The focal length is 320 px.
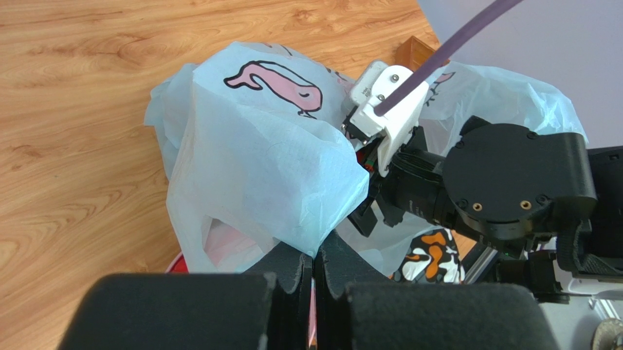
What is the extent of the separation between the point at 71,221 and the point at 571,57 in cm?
89.7

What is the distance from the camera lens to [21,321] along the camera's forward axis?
301 mm

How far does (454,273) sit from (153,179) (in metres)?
0.477

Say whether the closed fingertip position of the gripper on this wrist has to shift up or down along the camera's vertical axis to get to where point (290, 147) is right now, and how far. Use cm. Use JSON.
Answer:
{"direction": "up", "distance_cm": 3.0}

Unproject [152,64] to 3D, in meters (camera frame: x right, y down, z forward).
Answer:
(-0.221, -0.154, 0.423)

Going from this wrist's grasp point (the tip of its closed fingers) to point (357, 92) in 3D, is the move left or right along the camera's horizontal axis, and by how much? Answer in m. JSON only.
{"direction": "right", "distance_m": 0.028}

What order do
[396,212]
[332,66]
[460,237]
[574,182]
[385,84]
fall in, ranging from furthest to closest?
[460,237] > [332,66] > [396,212] > [385,84] > [574,182]

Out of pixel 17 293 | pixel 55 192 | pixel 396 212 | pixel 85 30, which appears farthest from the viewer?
pixel 85 30

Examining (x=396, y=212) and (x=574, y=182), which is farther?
(x=396, y=212)

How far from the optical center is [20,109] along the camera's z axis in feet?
1.123

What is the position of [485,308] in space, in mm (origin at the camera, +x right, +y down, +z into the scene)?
(18, 14, 32)

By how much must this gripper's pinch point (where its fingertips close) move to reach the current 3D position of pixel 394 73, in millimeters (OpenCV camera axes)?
(54, -89, 63)

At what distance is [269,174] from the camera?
113mm

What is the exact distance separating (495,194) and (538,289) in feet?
1.653

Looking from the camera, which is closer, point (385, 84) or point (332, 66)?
point (385, 84)

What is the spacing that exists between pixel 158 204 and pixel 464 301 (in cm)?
40.8

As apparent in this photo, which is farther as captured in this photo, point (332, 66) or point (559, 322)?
point (559, 322)

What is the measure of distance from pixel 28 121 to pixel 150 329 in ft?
1.438

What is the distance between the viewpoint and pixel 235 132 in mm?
123

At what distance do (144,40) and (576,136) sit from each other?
483 mm

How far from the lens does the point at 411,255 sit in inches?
19.79

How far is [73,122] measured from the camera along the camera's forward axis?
362 mm

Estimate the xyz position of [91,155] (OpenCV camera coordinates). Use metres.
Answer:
(-0.260, -0.026, 0.363)

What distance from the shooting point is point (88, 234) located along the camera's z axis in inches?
13.50

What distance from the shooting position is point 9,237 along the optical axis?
0.312 meters

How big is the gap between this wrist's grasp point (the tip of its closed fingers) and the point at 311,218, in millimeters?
46

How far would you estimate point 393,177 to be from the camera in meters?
0.255
